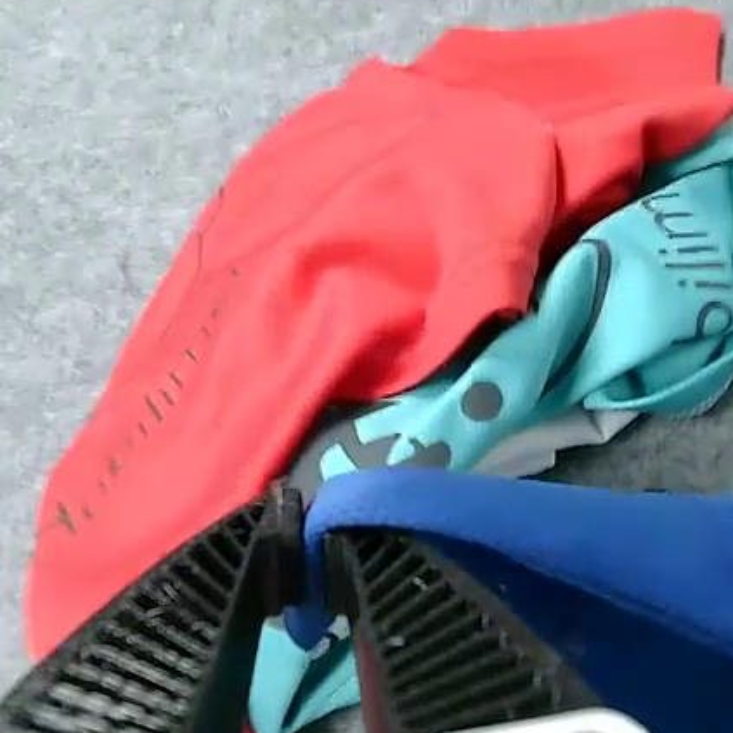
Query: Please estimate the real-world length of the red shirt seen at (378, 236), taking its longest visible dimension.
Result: 9.6 inches.
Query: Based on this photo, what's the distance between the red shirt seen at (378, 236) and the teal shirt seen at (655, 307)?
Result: 2.6 inches.
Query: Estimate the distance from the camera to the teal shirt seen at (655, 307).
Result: 7.3 inches.
